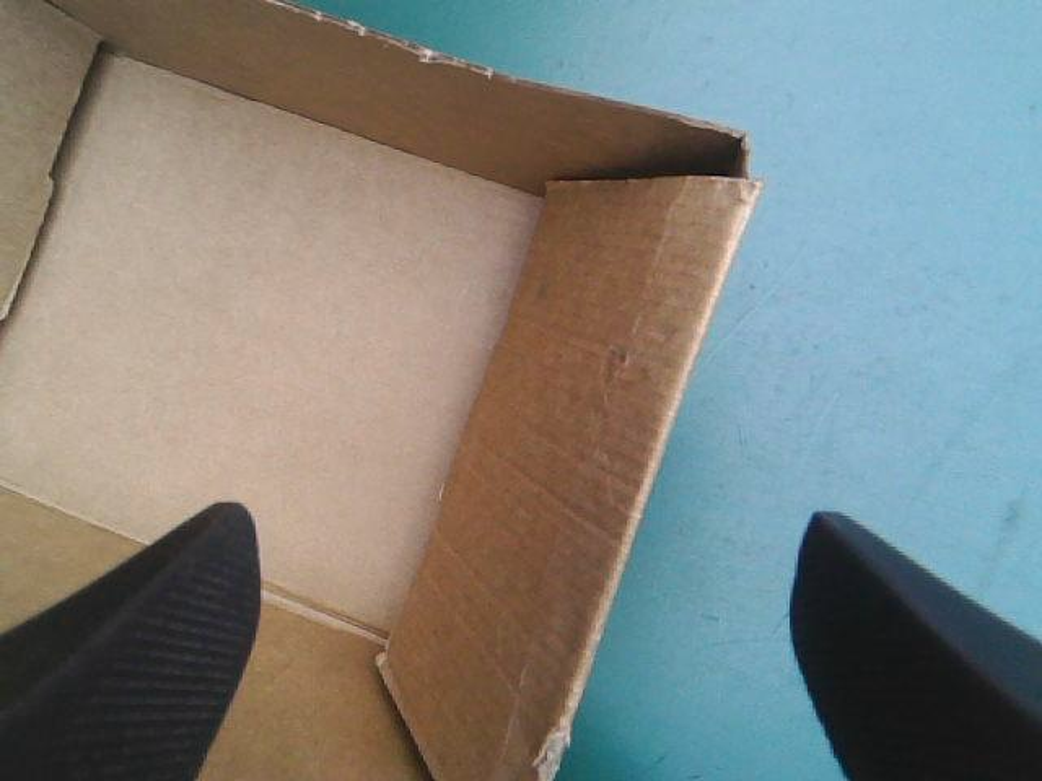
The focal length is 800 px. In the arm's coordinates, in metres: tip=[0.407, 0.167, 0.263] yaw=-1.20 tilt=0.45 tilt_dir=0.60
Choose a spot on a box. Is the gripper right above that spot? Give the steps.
Box: pixel (375, 288)
Going straight down, the gripper lands at: (559, 499)
Offset right in the picture ~ -0.076 m
Offset up in the picture ~ 0.068 m
Picture right, in the arm's axes = (cos(yaw), sin(yaw)) = (cos(-1.20), sin(-1.20)) = (0.362, -0.932)
Picture up, in the arm's axes = (-sin(yaw), cos(yaw)) = (0.932, 0.362)
Move = offset right * picture right + offset up * picture up = -0.076 * (0.362, -0.932) + 0.068 * (0.932, 0.362) = (0.036, 0.095) m
Goal = tip + move = (0.407, 0.167) + (0.036, 0.095) = (0.443, 0.262) m
Distance to move = sqrt(0.036**2 + 0.095**2) = 0.102 m
Lined up (within 0.02 m)? 0.102 >= 0.02, so no
